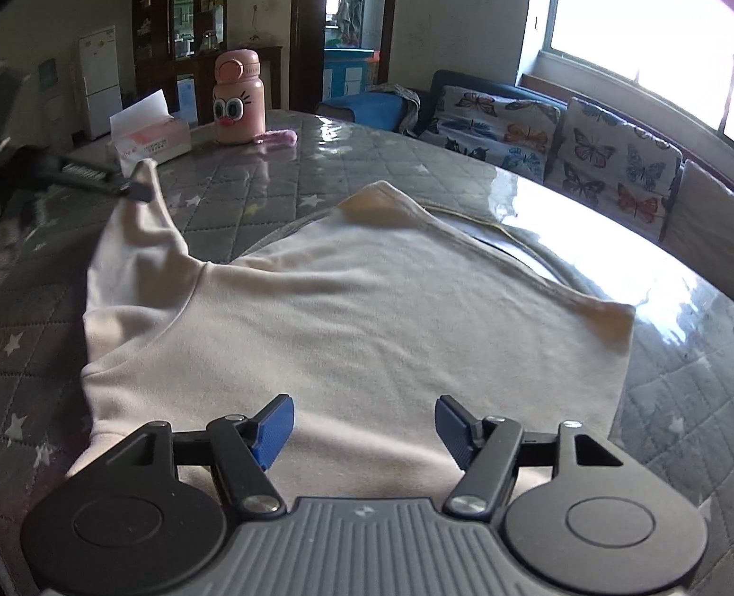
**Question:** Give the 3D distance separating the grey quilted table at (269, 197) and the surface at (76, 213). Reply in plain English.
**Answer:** Measured in 3D, the distance from the grey quilted table at (269, 197) to the surface at (76, 213) is 27.2 centimetres.

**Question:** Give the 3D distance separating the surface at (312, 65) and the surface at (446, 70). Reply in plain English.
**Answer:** Measured in 3D, the distance from the surface at (312, 65) to the surface at (446, 70) is 119.3 centimetres.

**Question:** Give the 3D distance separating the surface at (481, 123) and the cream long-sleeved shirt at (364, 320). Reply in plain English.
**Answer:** Measured in 3D, the distance from the surface at (481, 123) to the cream long-sleeved shirt at (364, 320) is 159.2 centimetres.

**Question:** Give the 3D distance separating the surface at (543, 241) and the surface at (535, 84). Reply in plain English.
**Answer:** Measured in 3D, the distance from the surface at (543, 241) to the surface at (535, 84) is 185.7 centimetres.

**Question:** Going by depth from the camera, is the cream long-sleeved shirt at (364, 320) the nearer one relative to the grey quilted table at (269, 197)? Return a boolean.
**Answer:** True

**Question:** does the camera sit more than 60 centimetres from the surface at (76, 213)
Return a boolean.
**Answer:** False

